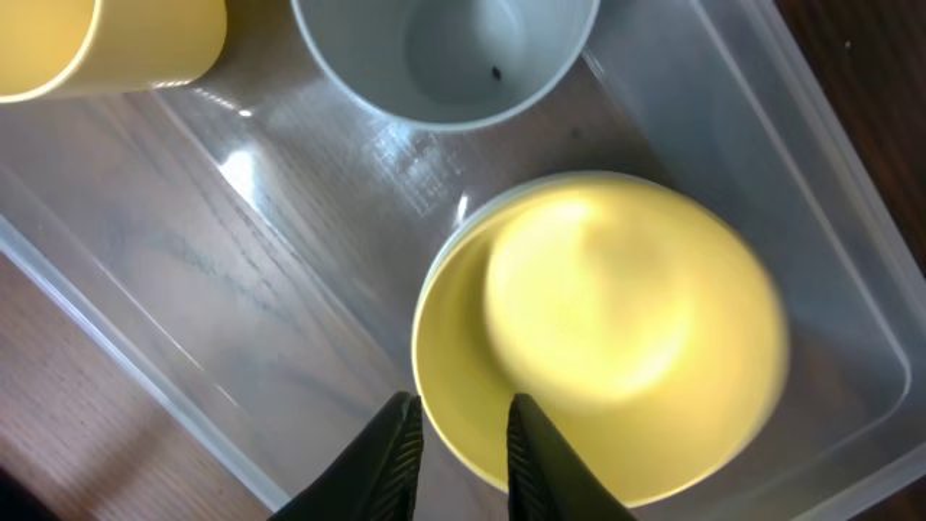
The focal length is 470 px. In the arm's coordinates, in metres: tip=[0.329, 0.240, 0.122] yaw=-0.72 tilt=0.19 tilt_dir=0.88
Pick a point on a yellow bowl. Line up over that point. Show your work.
Yellow bowl: pixel (601, 340)
Spot straight below the gripper: (461, 284)
Gap right in the image ~ 0.063 m
Gap up in the image ~ -0.028 m
Image right, in the arm's axes = (cos(yaw), sin(yaw)) = (cos(-0.72), sin(-0.72)) = (0.752, -0.659)
Image up, in the arm's axes = (-sin(yaw), cos(yaw)) = (0.659, 0.752)
Move = gap right * image right + gap up * image up = 0.063 * (0.752, -0.659) + (-0.028) * (0.659, 0.752) = (0.029, -0.063) m
New position = tip + move = (0.329, 0.240) + (0.029, -0.063) = (0.358, 0.177) m
Length of the move = sqrt(0.029**2 + (-0.063)**2) = 0.069 m
Lined up before the move (within 0.02 m)? 0.069 >= 0.02, so no
